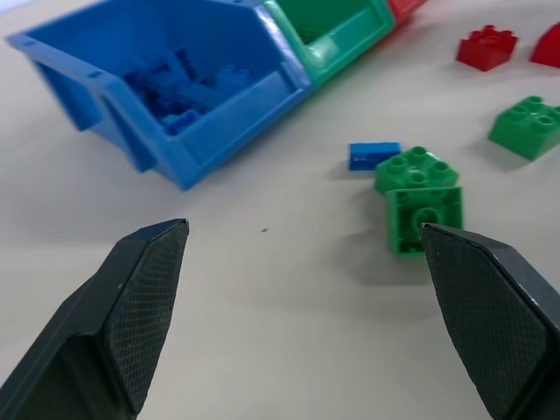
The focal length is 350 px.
[request] I need to know if the spot at (182, 150) is closer than 35 centimeters to the camera. Write 1 for yes and 0 for no.
[reply] 1
[request] For this image, determine the depth of the spot at (326, 239). Measure in centimeters.
[reply] The distance between the lens and the spot at (326, 239) is 18.3 centimeters.
[request] At what distance from the camera does the spot at (451, 207) appear, in centimeters?
[reply] The spot at (451, 207) sits 16.4 centimeters from the camera.
[request] What is the depth value of the spot at (480, 350), in centimeters?
[reply] The distance between the lens and the spot at (480, 350) is 7.2 centimeters.
